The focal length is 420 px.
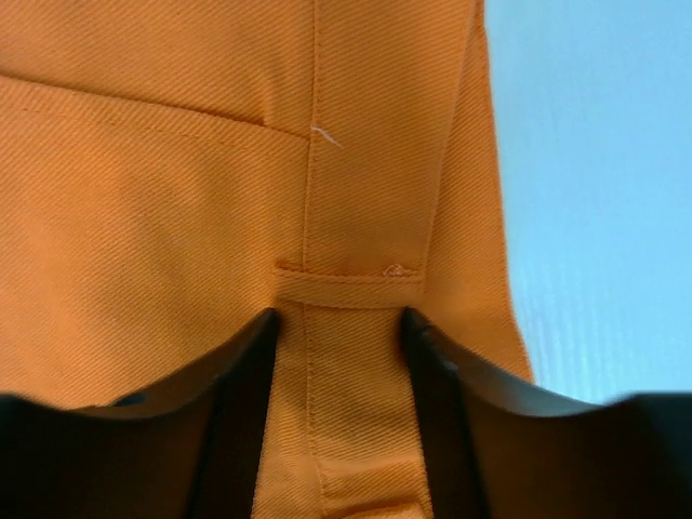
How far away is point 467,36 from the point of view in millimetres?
128

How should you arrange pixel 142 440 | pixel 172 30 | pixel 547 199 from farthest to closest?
pixel 547 199 > pixel 172 30 > pixel 142 440

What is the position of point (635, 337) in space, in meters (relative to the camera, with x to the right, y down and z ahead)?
(0.108, 0.029, 0.155)

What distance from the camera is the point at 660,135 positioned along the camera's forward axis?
0.143 m

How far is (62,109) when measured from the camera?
0.128m

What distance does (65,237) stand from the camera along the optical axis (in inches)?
5.28

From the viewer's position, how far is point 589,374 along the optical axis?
15.8 centimetres

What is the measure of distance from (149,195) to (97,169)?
18mm

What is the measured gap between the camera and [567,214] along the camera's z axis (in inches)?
5.85

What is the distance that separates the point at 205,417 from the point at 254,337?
4.4cm

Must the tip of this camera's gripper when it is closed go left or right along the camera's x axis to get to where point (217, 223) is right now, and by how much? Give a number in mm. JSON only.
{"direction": "left", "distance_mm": 38}

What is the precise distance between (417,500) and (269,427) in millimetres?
62

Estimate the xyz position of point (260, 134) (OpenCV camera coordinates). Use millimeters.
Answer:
(-26, -38, 129)

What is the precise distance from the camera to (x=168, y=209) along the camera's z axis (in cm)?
13.3

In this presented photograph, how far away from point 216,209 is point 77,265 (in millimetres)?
49

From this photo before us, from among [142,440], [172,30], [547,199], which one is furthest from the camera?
[547,199]

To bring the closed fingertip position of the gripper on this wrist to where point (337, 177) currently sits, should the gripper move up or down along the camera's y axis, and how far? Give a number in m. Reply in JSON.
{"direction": "up", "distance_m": 0.046}

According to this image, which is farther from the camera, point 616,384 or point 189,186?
point 616,384

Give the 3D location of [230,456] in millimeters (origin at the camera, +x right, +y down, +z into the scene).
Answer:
(-23, 41, 87)

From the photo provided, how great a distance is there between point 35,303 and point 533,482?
0.513ft

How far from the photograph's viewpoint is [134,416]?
0.056 m

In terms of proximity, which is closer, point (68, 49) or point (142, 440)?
point (142, 440)

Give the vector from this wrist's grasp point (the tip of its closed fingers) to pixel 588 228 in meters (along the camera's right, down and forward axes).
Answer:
(0.089, -0.032, 0.000)

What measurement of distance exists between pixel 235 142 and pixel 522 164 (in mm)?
97

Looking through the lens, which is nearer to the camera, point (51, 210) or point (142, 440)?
point (142, 440)

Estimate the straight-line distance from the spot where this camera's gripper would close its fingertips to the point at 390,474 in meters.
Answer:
0.061

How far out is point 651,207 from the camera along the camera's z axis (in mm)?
147
